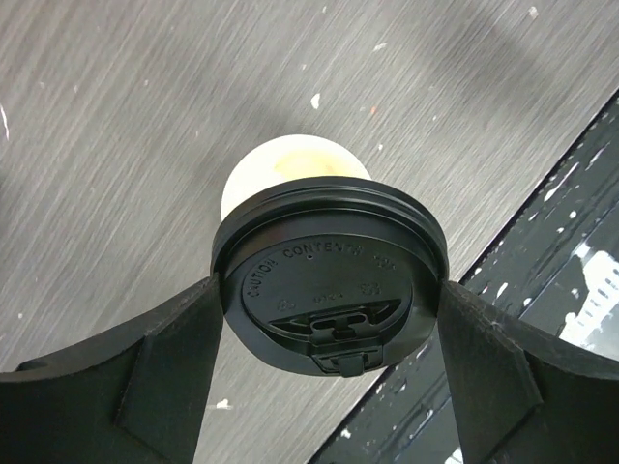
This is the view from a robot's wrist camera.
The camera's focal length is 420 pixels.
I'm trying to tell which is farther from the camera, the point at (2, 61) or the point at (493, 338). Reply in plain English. Probably the point at (2, 61).
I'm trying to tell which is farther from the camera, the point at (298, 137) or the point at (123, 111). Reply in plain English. Probably the point at (123, 111).
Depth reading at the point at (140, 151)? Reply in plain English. Close to 13.4in.
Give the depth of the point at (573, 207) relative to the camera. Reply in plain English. That's 13.7in.
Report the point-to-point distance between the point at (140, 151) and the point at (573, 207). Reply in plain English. Approximately 14.4in.
